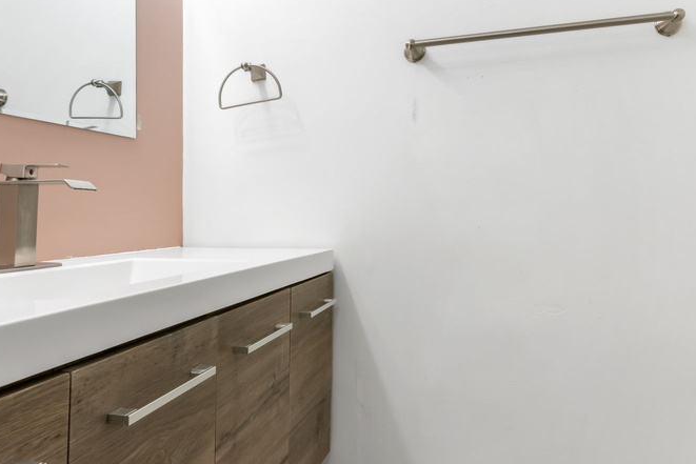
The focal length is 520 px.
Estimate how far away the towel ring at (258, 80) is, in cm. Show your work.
Endpoints: (216, 97), (281, 84)
True span ≈ 19.5 cm
Span in pixels = sqrt((281 - 216)^2 + (97 - 84)^2) = 66 px
Distance = focal length * true span / span in pixels = 520 * 19.5 / 66 = 153.6 cm
